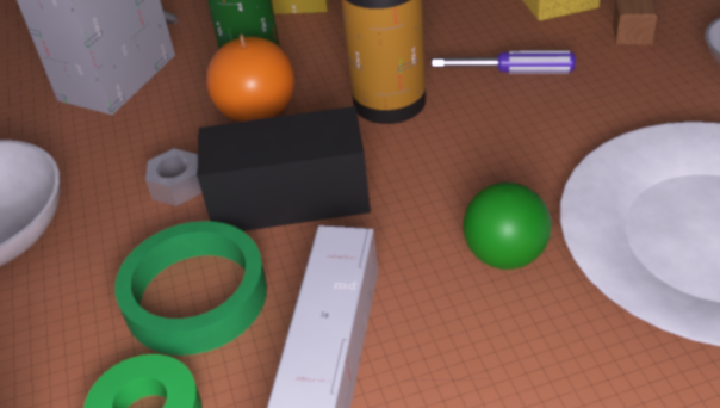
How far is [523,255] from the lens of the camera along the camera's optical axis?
0.553 meters

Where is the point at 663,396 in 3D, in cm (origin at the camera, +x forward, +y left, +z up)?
(50.4, -17.8, -11.3)

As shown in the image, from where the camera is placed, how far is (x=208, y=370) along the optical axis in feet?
1.794

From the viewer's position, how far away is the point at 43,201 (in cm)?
65.9

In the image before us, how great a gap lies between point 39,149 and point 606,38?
0.487 m

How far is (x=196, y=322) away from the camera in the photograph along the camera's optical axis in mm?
544

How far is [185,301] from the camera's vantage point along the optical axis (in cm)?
59.0

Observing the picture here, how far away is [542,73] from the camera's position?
0.740 metres

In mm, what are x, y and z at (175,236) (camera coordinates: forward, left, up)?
(602, 127, -23)

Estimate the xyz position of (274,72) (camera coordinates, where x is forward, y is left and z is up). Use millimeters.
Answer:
(685, 67, 104)

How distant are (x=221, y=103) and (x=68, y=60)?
0.461ft

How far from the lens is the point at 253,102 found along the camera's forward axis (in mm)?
685

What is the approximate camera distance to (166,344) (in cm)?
55.1

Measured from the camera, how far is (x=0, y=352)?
572 mm
